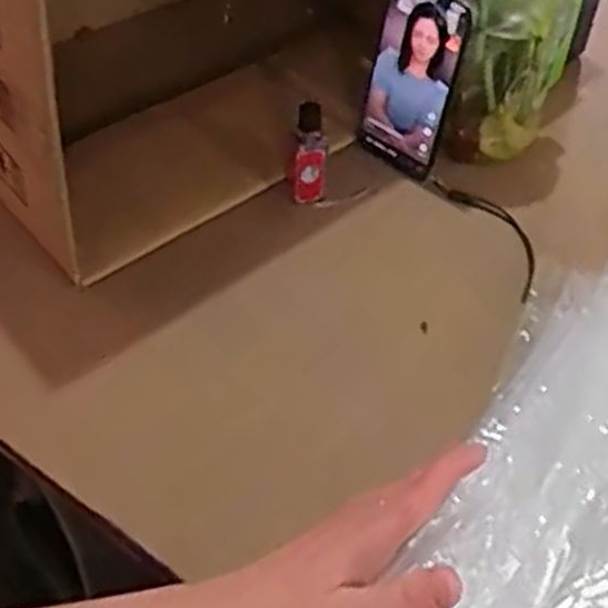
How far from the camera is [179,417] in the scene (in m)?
0.616

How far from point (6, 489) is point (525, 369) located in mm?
599

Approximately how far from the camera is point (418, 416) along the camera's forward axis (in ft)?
2.019

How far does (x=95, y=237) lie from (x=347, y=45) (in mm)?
292

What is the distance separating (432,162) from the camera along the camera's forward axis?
712 mm

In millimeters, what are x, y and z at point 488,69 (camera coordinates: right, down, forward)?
(152, -192, 700)

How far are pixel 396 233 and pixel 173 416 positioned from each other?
0.684 feet

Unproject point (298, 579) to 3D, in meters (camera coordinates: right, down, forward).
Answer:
(-0.001, 0.129, 0.452)

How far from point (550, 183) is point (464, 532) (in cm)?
34.0

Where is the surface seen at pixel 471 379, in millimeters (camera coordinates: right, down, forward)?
(117, 51, 620)

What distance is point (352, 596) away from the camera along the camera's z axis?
439 millimetres

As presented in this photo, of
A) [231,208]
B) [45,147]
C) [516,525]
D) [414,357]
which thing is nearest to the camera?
[516,525]

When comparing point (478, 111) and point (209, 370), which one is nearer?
point (209, 370)

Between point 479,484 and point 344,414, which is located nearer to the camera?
point 479,484

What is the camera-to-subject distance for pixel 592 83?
32.46 inches

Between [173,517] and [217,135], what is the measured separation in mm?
296

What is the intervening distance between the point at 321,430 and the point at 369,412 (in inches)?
1.35

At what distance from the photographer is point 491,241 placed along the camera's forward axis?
67.3 centimetres

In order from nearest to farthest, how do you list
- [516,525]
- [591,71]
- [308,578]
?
[308,578], [516,525], [591,71]

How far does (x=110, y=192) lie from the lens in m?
0.670

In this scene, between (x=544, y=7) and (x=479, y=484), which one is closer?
(x=479, y=484)

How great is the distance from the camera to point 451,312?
25.16 inches

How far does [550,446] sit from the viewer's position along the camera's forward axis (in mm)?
536
